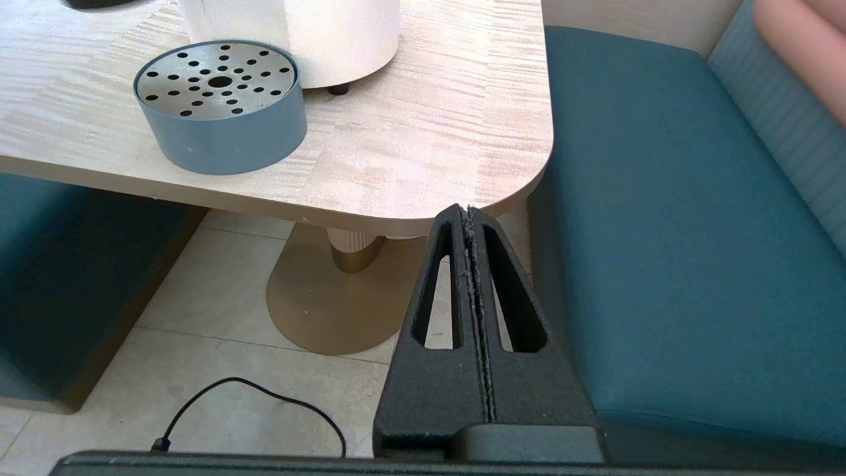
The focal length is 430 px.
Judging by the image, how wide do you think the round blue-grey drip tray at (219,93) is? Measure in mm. 111
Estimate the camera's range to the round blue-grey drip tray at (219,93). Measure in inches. 12.4
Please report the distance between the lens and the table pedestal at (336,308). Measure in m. 1.096
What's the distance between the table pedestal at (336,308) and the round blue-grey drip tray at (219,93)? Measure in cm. 83.5
